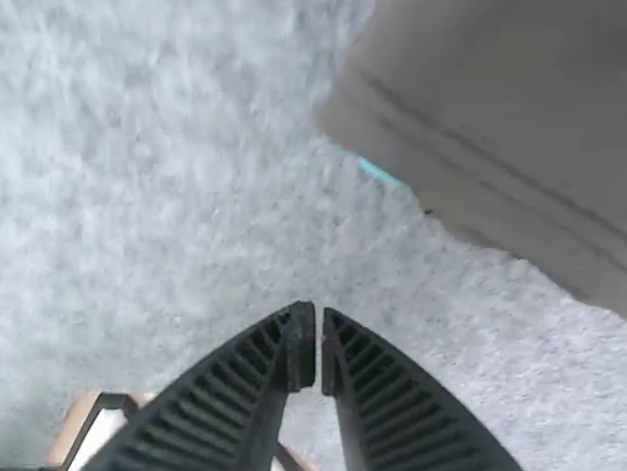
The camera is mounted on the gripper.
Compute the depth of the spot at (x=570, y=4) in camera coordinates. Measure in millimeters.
That's 137 millimeters.
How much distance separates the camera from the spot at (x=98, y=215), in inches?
About 8.9 inches.
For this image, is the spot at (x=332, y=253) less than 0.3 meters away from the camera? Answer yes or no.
yes
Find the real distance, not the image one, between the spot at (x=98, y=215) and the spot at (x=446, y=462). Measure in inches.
Roughly 7.1 inches in a straight line.
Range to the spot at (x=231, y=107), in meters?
Somewhere near 0.201 meters.
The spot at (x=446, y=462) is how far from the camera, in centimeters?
Approximately 8.5 centimeters.
